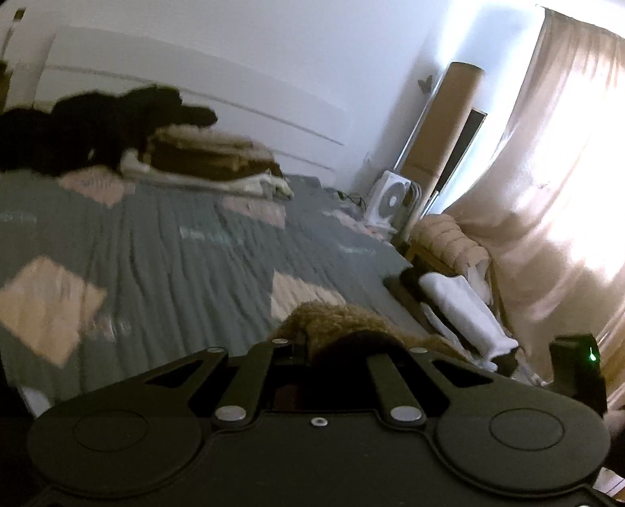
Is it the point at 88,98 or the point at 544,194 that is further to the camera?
the point at 544,194

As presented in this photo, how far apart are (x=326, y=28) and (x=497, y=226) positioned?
1.477 meters

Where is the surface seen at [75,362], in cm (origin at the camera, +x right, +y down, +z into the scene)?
(-31.0, 14.1, 27.7)

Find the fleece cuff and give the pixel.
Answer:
(339, 323)

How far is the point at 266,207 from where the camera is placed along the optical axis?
107.3 centimetres

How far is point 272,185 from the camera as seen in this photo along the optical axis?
1.190 metres

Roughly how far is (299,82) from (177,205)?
1.012m

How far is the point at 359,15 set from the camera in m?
1.305

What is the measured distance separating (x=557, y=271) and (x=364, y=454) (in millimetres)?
1690

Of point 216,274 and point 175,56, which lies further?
point 175,56

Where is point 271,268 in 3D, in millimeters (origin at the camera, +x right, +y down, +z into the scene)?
(-100, 36, 724)

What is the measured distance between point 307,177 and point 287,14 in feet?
3.037

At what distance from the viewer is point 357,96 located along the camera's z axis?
161.4 cm

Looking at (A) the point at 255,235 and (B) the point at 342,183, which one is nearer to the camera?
(A) the point at 255,235

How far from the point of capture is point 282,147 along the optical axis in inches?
59.78

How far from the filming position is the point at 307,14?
1.179 metres

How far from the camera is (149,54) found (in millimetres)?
926

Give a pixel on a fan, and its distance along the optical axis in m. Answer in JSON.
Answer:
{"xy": [391, 200], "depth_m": 1.795}

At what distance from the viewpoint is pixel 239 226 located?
2.785ft
